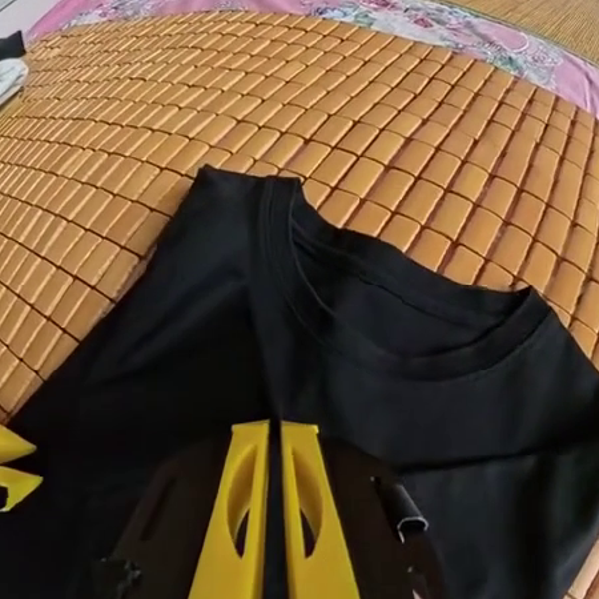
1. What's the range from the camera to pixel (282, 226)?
25.0 cm.
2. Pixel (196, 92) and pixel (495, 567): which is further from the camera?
Pixel (196, 92).
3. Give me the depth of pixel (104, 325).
23.4 cm.
